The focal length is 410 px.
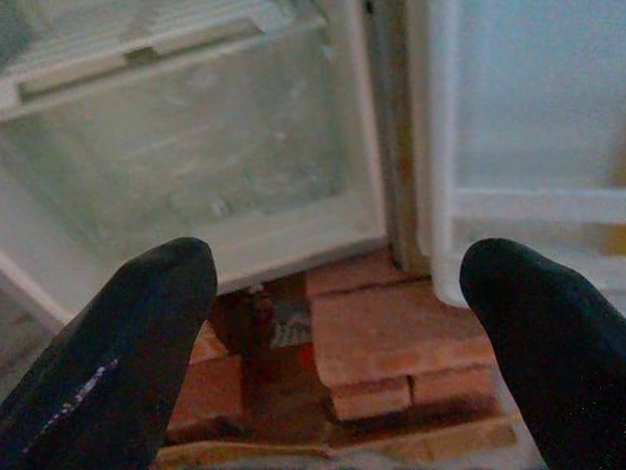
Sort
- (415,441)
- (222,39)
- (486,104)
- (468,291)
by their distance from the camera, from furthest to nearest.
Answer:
(415,441) > (222,39) > (486,104) > (468,291)

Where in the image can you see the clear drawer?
[184, 165]

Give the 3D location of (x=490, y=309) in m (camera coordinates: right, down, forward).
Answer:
(0.041, 0.017, 0.093)

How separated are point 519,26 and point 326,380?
368 millimetres

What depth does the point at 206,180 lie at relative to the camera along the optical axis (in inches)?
20.07

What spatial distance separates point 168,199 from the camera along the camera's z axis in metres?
0.519

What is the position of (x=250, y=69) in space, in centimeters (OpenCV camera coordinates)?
(-6.5, -17.1, 42.6)

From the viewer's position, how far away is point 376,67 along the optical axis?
320 millimetres

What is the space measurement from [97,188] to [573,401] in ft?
1.771

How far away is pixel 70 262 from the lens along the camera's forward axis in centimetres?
49.4

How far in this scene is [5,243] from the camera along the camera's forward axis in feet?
1.369

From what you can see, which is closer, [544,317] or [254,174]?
[544,317]

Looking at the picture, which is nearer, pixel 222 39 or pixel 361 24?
pixel 361 24

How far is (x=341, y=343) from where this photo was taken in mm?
444

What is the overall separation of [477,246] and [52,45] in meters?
0.474

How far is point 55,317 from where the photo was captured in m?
0.473

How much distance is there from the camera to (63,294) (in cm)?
47.5

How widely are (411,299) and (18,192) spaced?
0.443 metres
